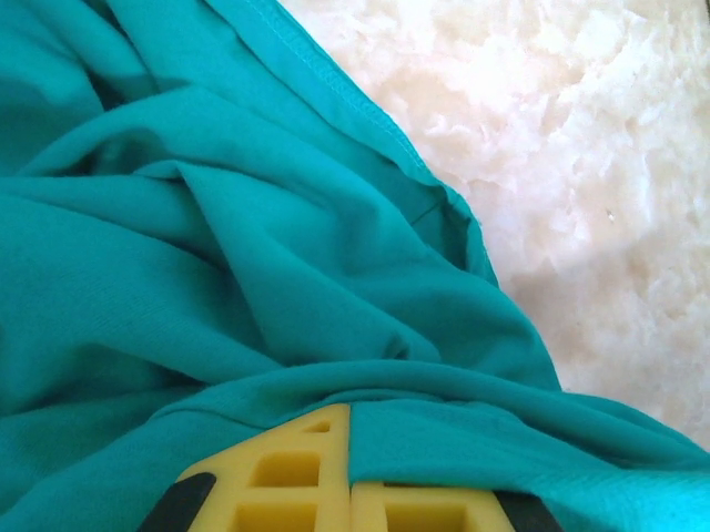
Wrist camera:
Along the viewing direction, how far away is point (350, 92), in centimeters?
16.9 cm.
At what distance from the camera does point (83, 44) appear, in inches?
4.7 in.
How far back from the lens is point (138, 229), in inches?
4.0 in.
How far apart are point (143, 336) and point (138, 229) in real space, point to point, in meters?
0.027 m.
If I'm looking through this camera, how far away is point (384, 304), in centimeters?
13.2 cm.
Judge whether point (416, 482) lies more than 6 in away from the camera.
Nope.
